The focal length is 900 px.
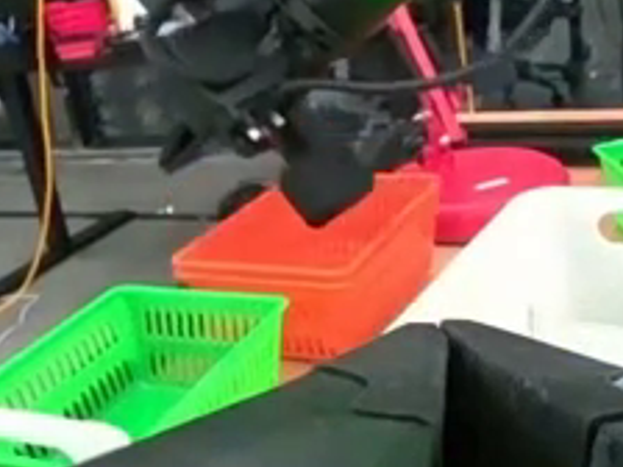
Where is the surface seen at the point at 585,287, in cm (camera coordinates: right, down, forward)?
(15.3, 3.0, 49.5)

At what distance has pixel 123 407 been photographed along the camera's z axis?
48.5 cm

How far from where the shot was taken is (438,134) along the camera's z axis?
688mm

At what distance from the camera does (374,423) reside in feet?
0.21

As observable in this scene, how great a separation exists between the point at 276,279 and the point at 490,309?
0.391 ft

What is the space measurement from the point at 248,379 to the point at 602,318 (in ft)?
0.66

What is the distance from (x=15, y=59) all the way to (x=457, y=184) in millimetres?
1872

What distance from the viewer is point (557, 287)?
50.1 centimetres

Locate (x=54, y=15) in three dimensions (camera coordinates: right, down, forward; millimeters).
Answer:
(-661, -565, 2348)

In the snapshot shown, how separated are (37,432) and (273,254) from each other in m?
0.28

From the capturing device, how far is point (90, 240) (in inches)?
120.69

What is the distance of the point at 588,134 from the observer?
0.79 m

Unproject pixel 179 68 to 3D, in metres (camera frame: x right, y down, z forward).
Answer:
(-0.066, -0.084, 0.457)

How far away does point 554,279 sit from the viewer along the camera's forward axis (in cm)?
49.9

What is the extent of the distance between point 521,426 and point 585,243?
1.412 feet

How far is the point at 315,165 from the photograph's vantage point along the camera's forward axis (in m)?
0.48

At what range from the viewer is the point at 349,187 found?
0.49 m

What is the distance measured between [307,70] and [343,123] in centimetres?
3.5
